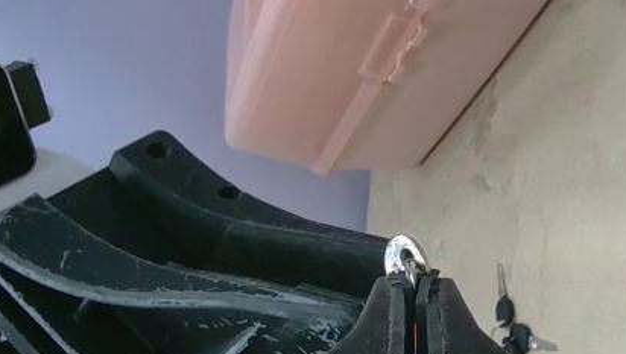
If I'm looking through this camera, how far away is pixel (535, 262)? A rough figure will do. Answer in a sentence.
The camera sees pixel (535, 262) at a depth of 50 cm.

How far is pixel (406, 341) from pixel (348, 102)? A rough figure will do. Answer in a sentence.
From pixel (406, 341) to pixel (348, 102) it is 51 cm.

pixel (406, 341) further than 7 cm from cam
Yes

